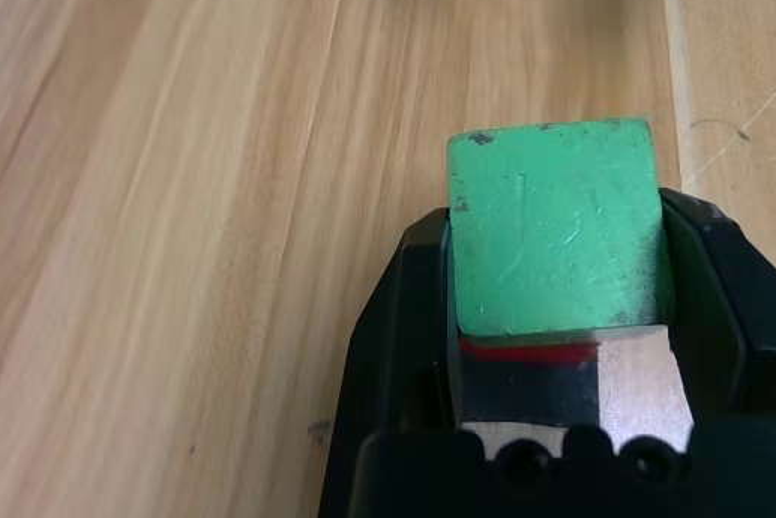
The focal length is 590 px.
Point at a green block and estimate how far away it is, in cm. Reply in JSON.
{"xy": [560, 260], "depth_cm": 11.5}
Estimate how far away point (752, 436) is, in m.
0.061
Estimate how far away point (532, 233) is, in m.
0.116
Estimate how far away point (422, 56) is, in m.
0.242
